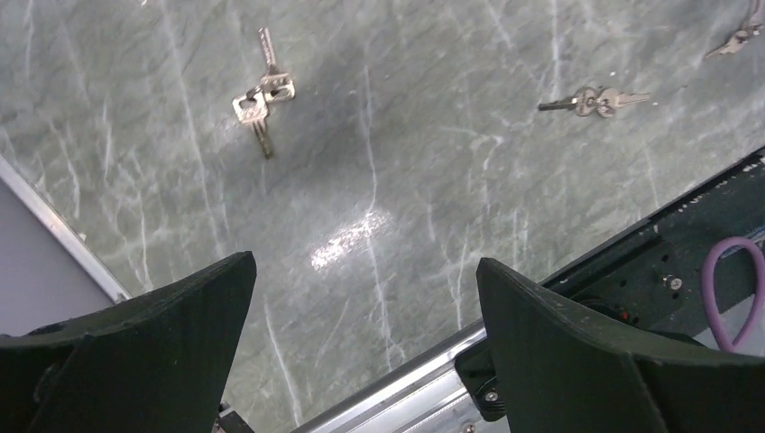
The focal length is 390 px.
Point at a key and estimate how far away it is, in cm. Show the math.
Pixel: (277, 85)
Edges: (263, 28), (281, 101)
Size in pixels = sqrt((281 - 263)^2 + (101 - 28)^2) = 75 px
Physical size ≈ 4.1 cm
Distance = focal length * physical size / size in pixels = 390 * 4.1 / 75 = 21.3 cm
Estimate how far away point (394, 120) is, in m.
0.25
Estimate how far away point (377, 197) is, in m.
0.26
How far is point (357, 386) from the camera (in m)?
0.30
